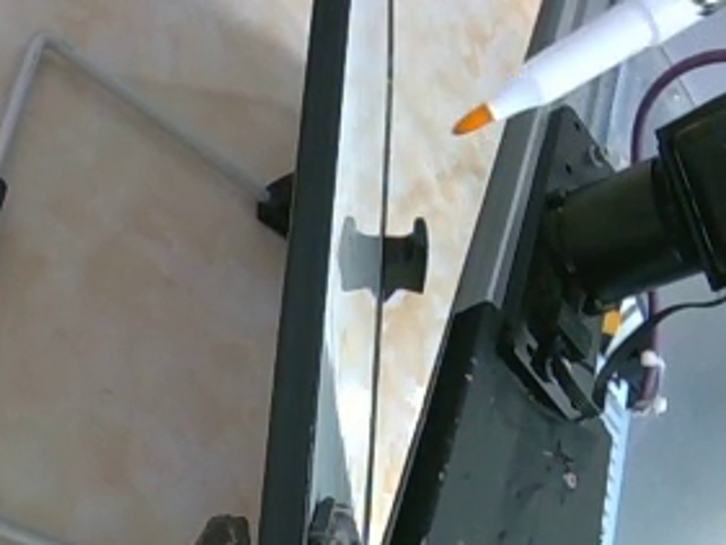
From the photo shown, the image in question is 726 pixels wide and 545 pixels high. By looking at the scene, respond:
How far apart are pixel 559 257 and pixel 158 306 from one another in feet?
0.889

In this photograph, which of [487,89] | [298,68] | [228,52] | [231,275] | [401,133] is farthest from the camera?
[487,89]

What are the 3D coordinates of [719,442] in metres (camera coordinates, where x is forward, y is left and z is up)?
(0.660, -0.228, -0.111)

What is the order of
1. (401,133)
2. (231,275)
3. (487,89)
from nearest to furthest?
(231,275), (401,133), (487,89)

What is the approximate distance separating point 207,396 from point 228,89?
12.1 cm

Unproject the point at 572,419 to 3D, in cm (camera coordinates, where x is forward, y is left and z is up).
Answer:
(49.8, -10.1, -7.3)

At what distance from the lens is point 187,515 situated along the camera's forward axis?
29.5 centimetres

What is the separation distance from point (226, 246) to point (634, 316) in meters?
0.333

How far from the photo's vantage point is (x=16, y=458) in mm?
255

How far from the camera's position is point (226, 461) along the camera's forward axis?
1.034 feet

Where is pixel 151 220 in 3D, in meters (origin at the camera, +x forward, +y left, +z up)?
(0.325, 0.068, 0.016)

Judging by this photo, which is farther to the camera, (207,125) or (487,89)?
(487,89)

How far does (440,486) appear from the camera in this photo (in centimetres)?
40.2

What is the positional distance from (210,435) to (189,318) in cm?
3.9

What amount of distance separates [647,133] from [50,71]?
0.499 metres

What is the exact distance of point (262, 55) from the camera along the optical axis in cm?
40.1

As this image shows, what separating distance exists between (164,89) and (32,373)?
4.83 inches

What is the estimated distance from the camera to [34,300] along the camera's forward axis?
277 mm

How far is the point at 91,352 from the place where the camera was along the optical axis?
0.287 metres

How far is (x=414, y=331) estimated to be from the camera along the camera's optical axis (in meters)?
0.428

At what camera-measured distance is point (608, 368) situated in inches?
21.33

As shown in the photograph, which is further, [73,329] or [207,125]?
[207,125]

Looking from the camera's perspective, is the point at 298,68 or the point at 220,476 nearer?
the point at 220,476
